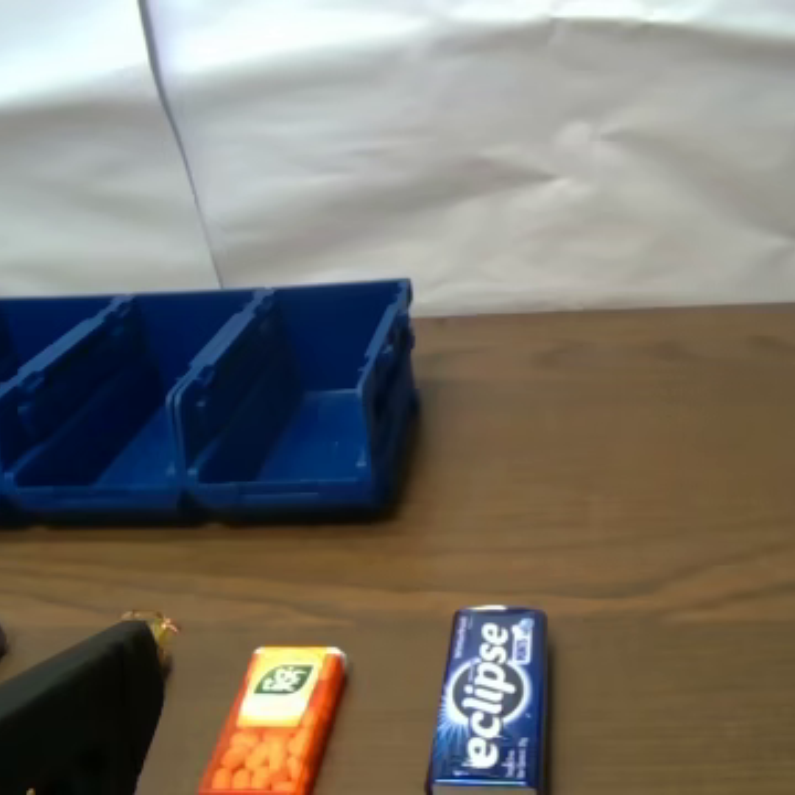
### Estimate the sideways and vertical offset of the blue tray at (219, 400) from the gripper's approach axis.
left by 0.162 m, down by 0.110 m

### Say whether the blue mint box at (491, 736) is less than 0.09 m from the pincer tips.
no

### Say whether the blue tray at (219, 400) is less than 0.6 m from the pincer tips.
yes

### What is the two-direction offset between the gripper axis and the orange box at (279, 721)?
left by 0.087 m, down by 0.157 m

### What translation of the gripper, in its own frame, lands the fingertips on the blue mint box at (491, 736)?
left by 0.008 m, down by 0.145 m, forward by 0.092 m

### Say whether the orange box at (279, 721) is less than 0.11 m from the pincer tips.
no

